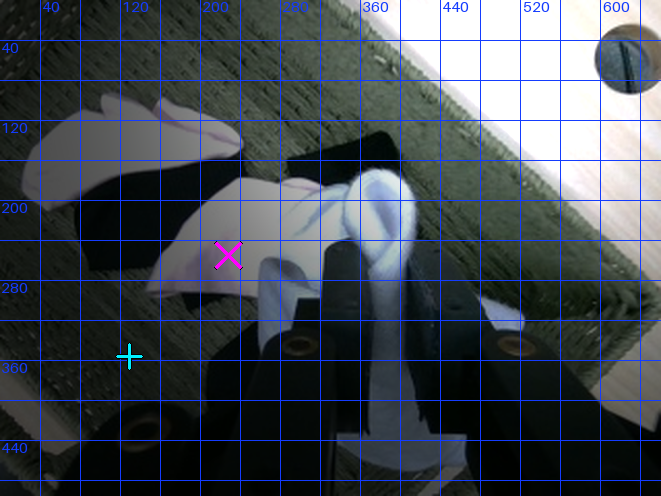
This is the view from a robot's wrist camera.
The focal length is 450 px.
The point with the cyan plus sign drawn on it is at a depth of 32.1 centimetres.
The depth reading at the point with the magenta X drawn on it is 29.7 centimetres.
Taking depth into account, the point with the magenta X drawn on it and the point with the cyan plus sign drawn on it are 10.8 centimetres apart.
